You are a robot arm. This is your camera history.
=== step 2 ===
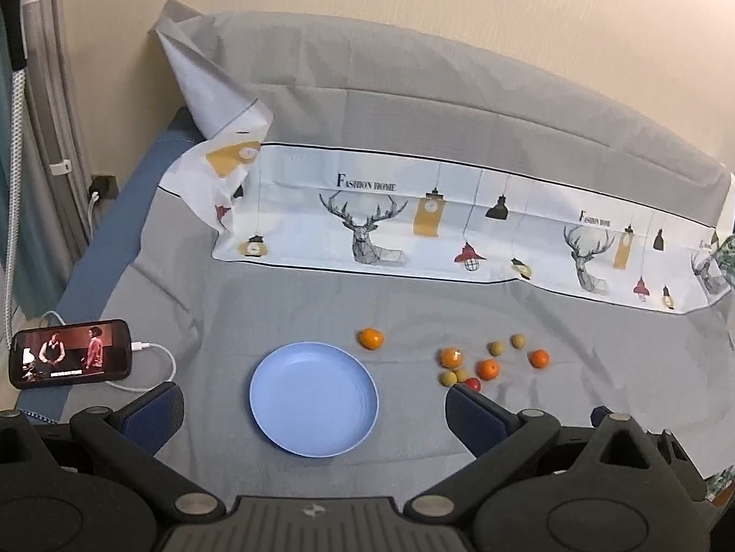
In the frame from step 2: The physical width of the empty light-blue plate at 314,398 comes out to 190 mm.
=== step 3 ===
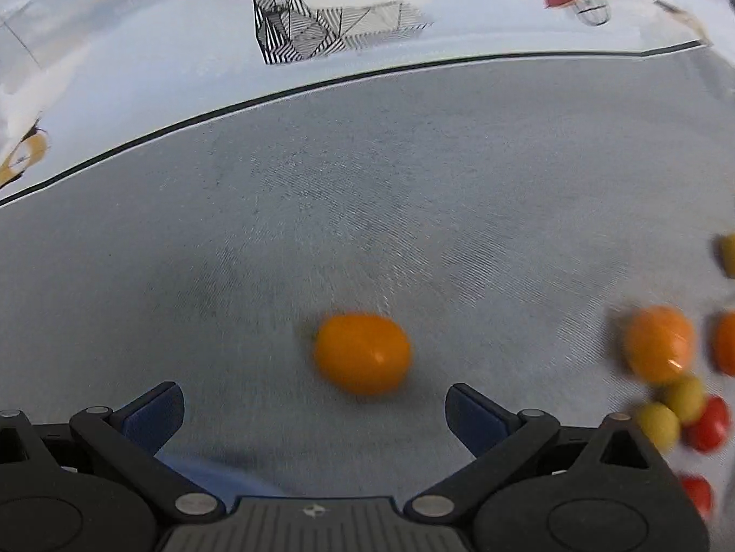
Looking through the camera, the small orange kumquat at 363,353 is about 150 mm away.
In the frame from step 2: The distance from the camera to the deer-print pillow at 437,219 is 845 mm.
